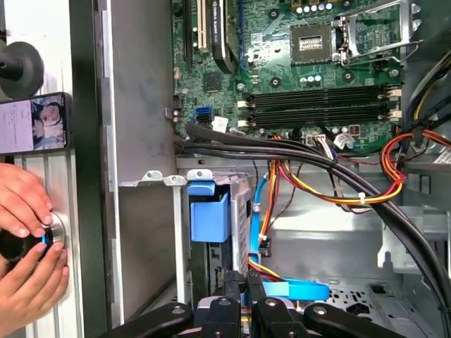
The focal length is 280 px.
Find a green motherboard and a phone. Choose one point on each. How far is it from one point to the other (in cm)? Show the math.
Green motherboard: pixel (273, 29), depth ≈ 30.5 cm
Phone: pixel (33, 122), depth ≈ 39.1 cm
Offset in the image plane ≈ 33.6 cm
Depth offset = 39.1 - 30.5 = 8.6 cm
Distance = sqrt(offset in the image plane^2 + depth offset^2) = sqrt(33.6^2 + 8.6^2) = 34.7 cm
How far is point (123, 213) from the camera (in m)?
0.232
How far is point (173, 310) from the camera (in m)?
0.106
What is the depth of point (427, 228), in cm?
28.5
